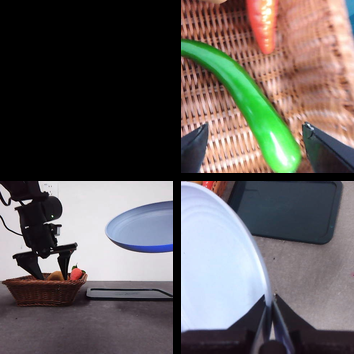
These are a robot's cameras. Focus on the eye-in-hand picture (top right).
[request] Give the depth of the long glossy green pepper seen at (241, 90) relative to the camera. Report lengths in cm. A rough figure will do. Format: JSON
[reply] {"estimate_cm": 15}
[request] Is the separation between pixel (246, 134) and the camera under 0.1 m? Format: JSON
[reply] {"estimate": false}
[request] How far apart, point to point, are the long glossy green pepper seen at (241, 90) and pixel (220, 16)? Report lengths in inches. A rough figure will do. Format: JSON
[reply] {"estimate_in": 3}
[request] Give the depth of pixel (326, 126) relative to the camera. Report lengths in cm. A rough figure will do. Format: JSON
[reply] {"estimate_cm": 17}
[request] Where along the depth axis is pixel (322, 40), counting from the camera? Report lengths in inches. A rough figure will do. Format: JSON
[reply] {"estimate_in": 6}
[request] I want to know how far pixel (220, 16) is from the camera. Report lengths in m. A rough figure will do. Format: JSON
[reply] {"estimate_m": 0.18}
